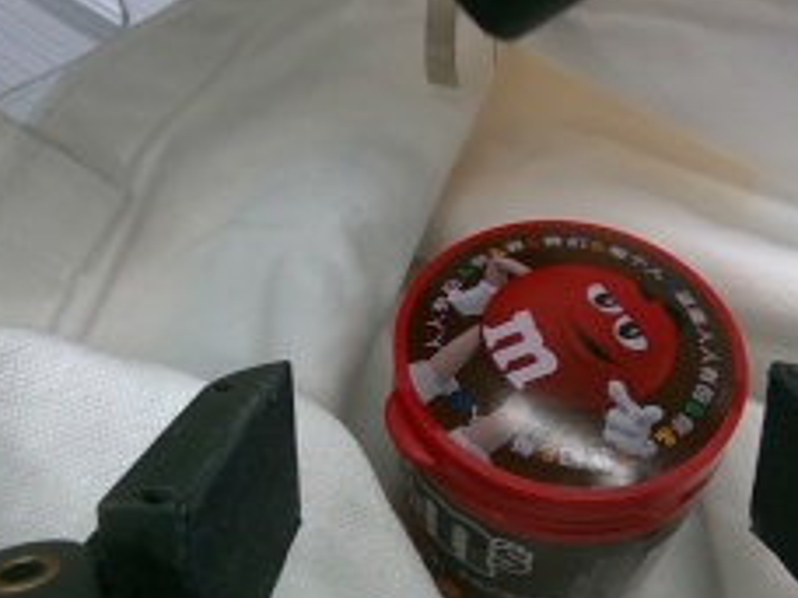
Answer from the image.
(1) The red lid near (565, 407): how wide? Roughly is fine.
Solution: 0.06 m.
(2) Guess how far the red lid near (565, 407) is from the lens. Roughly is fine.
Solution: 0.13 m.
